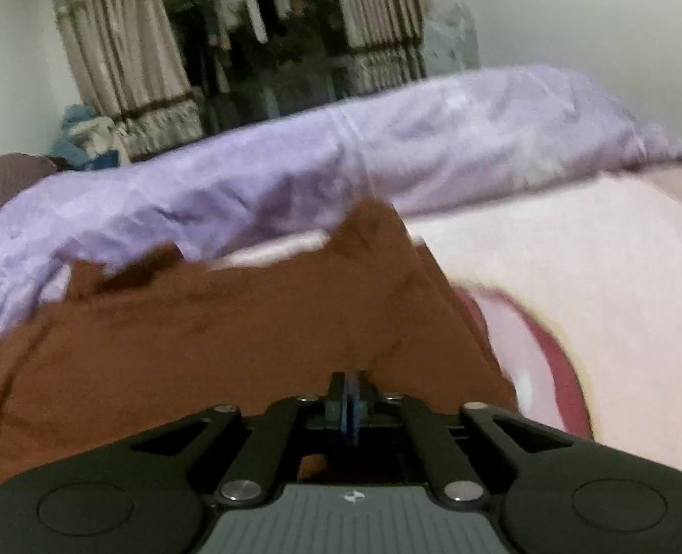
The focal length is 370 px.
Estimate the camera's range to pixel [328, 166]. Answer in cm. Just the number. 41.6
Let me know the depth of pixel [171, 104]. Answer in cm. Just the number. 201.2
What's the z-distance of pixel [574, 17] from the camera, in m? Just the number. 0.995
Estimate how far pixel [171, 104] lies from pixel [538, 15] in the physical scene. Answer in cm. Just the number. 208.4
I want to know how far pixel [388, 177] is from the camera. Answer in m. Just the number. 0.407
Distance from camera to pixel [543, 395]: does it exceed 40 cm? no
